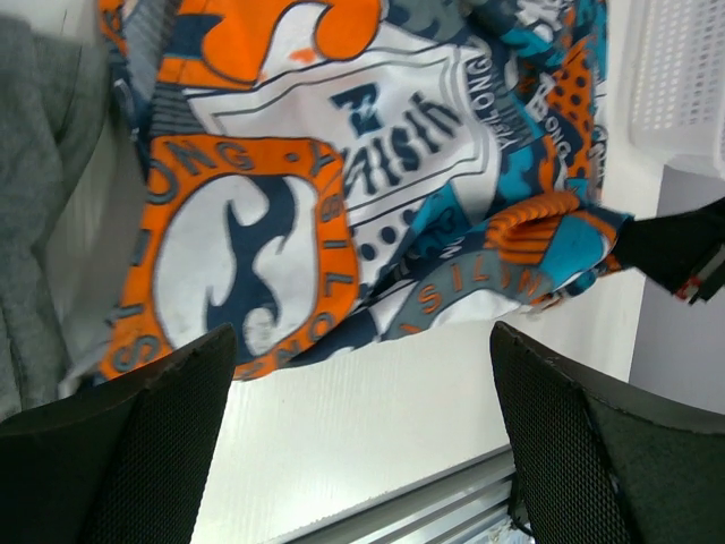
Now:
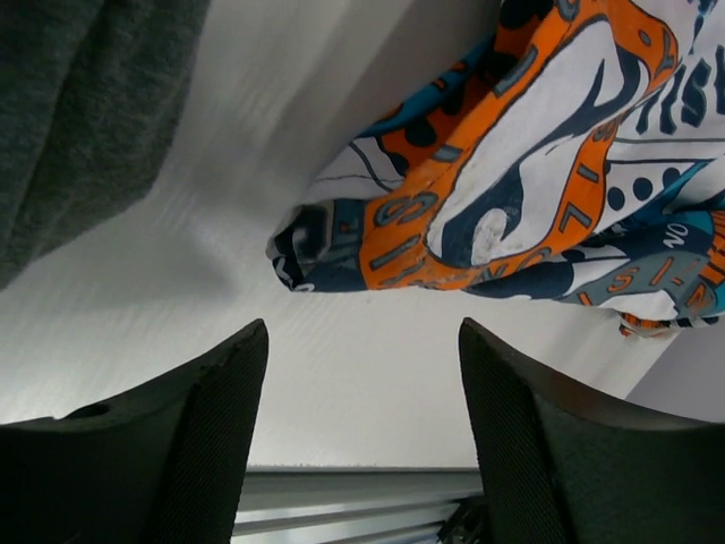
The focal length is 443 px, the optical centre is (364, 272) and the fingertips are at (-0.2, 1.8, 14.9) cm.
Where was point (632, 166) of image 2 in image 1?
[374, 221]
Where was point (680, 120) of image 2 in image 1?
[403, 171]
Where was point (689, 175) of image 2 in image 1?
[429, 205]
